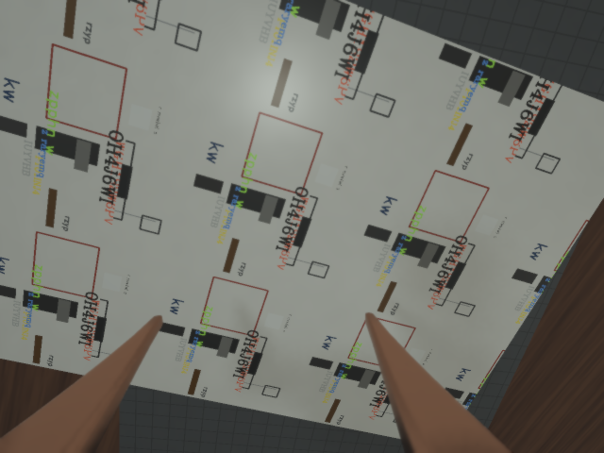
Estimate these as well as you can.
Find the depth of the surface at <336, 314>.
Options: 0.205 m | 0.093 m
0.205 m
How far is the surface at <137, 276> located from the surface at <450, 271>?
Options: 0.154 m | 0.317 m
0.154 m
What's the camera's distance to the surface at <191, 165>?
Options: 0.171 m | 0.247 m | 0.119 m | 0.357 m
0.171 m
